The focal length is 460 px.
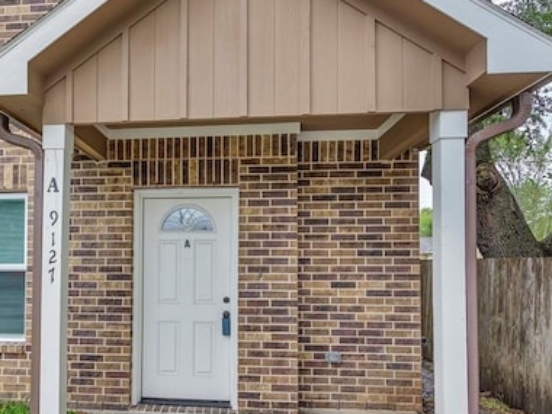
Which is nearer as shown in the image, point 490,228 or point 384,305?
point 384,305

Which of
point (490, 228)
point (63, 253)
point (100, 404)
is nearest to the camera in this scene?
point (63, 253)

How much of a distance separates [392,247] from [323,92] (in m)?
2.24

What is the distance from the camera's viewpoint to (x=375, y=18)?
3540 millimetres

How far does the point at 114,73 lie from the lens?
3.43 m

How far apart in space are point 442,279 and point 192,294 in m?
2.56

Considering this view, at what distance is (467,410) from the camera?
137 inches

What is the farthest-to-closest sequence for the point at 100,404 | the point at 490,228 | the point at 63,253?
1. the point at 490,228
2. the point at 100,404
3. the point at 63,253

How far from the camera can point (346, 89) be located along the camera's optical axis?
3.49m

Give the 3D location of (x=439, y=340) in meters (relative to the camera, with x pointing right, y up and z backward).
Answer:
(1.18, -0.99, -3.57)

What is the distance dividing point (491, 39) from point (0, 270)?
502cm

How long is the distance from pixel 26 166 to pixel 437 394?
450cm

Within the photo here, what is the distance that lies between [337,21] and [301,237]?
7.53 feet

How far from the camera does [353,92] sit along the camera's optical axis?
11.4ft

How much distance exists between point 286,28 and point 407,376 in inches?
144

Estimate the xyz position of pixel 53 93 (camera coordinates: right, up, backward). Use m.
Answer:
(-1.74, 0.89, -3.43)

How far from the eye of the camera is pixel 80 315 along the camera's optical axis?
15.5 ft

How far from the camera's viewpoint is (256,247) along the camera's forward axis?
4886 millimetres

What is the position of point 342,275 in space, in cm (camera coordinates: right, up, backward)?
(68, -74, -507)

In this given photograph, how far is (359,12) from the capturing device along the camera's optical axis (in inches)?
140

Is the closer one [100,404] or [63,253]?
[63,253]

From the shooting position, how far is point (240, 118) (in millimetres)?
3452
